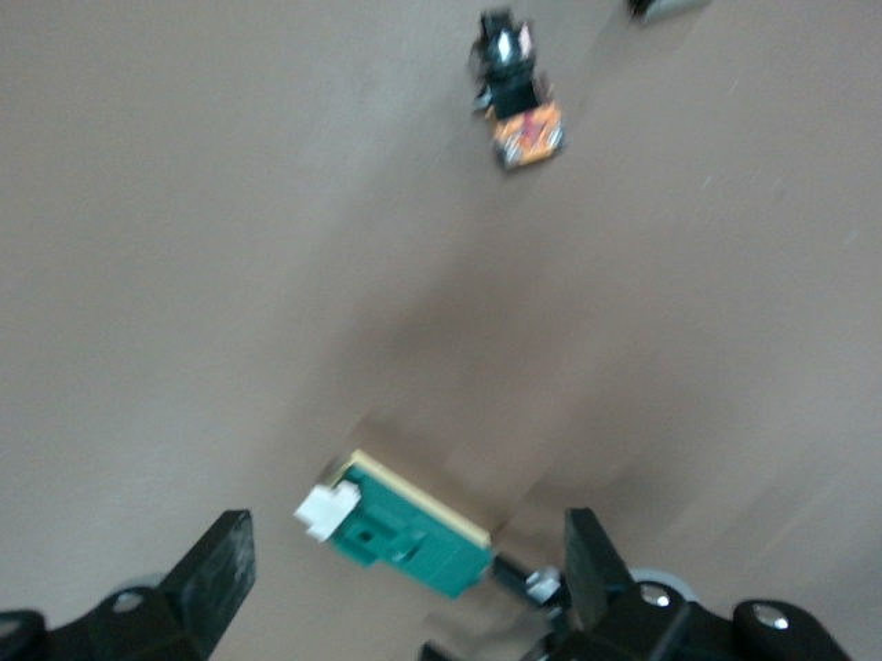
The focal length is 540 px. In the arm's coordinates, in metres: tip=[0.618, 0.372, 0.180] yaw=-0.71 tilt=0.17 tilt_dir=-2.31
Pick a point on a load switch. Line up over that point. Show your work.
Load switch: pixel (405, 530)
Spot straight below the gripper: (425, 341)
Error right in the picture ~ -0.015 m
Error up in the picture ~ -0.121 m
Picture right, in the arm's axes = (cos(yaw), sin(yaw)) = (cos(-0.71), sin(-0.71)) = (0.758, -0.652)
Picture up, in the arm's axes = (-sin(yaw), cos(yaw)) = (0.652, 0.758)
Move = error right * picture right + error up * picture up = -0.015 * (0.758, -0.652) + (-0.121) * (0.652, 0.758) = (-0.090, -0.082) m
Target = tip + move = (0.618, 0.372) + (-0.090, -0.082) = (0.528, 0.290) m
Length of the move = sqrt((-0.090)**2 + (-0.082)**2) = 0.122 m
Lined up before moving (within 0.02 m)? 0.122 >= 0.02, so no
